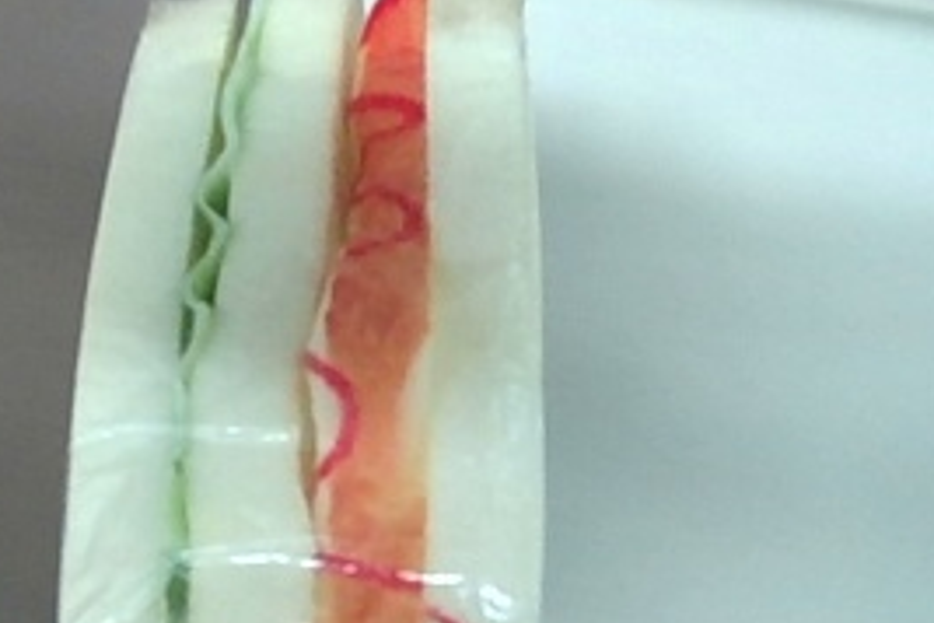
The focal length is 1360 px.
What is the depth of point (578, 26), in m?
0.294
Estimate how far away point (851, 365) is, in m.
0.320
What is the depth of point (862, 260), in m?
0.311
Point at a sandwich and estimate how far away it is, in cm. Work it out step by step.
Location: (309, 547)
Opposite edges: (61, 612), (536, 612)
Apparent size = 536 - 61 = 475 px
Real size ≈ 4.7 cm
Depth = focal length · real size / apparent size = 1360 · 4.7 / 475 = 13.5 cm
